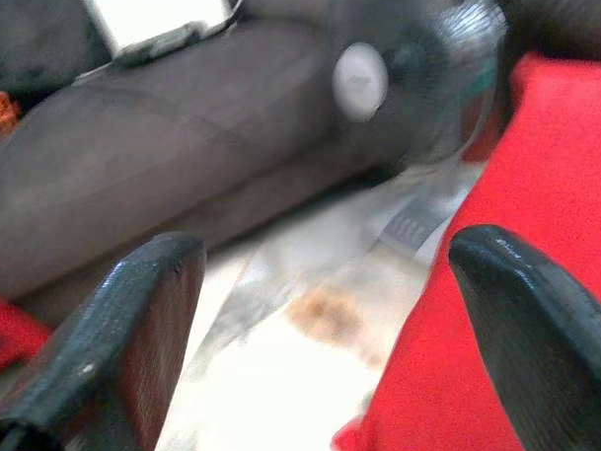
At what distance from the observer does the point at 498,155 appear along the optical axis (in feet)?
1.230

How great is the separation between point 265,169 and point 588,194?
2.012 feet

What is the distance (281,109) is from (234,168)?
0.488ft

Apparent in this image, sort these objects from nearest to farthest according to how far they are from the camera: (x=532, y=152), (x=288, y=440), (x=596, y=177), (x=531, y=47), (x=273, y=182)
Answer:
1. (x=596, y=177)
2. (x=532, y=152)
3. (x=531, y=47)
4. (x=288, y=440)
5. (x=273, y=182)

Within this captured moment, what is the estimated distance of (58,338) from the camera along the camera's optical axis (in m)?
0.059

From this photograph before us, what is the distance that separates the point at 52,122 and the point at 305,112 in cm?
48.0

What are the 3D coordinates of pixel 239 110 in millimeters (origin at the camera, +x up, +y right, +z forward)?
(218, -117, 757)

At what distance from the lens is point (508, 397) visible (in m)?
0.077

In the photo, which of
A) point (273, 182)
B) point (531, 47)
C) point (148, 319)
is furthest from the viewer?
point (273, 182)

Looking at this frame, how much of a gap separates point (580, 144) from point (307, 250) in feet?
2.143

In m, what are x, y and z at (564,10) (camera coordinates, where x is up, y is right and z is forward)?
(0.197, 0.241, 0.363)

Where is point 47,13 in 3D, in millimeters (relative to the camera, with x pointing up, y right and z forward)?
(507, -603, 953)

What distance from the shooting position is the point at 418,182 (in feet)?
3.000

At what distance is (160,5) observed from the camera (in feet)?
2.971

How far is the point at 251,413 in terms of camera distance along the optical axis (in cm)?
65.8

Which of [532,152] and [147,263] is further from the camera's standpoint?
[532,152]

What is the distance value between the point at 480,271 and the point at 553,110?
1.081 ft

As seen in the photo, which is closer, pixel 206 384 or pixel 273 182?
pixel 206 384

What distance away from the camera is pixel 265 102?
769 millimetres

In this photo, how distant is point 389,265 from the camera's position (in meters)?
0.834

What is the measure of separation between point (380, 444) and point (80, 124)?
0.723 meters

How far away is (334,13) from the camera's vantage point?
0.631m
